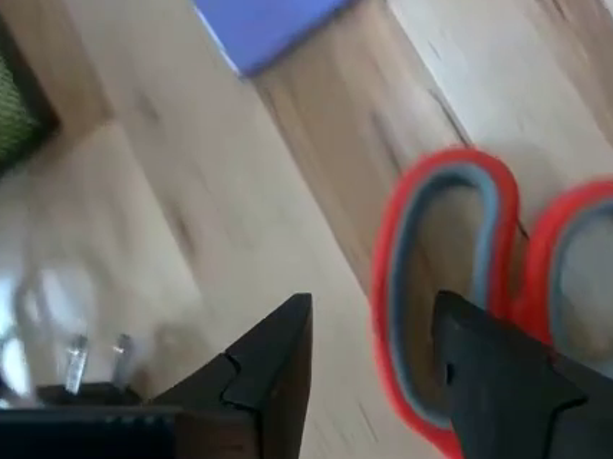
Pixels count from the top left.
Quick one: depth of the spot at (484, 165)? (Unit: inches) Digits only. 4.2
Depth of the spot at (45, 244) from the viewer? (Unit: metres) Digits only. 0.157
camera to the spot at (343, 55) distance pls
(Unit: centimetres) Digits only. 12.7
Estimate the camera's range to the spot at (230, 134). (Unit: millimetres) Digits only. 137
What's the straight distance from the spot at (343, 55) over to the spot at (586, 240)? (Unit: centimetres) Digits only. 7.8
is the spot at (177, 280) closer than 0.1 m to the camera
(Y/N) N
